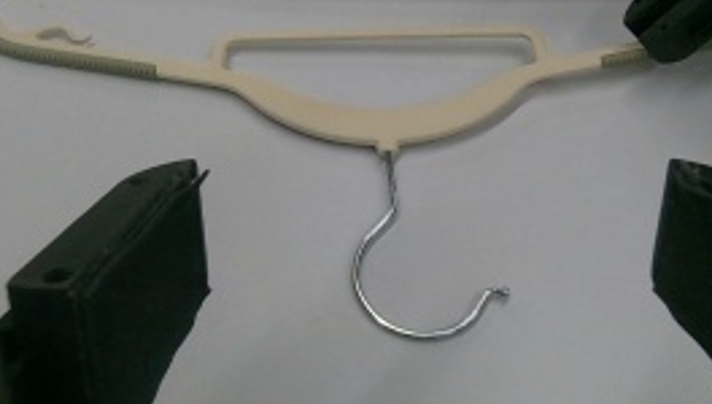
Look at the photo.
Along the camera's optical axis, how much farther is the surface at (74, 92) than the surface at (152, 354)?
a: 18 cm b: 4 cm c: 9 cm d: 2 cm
a
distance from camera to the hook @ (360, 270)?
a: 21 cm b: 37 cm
a
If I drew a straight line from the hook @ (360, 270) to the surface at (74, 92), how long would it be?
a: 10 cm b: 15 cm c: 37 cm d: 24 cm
b
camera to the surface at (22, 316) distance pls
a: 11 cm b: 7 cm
b
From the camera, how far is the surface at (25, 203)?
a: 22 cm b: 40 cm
a
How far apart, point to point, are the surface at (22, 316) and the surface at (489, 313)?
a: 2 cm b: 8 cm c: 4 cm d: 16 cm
d
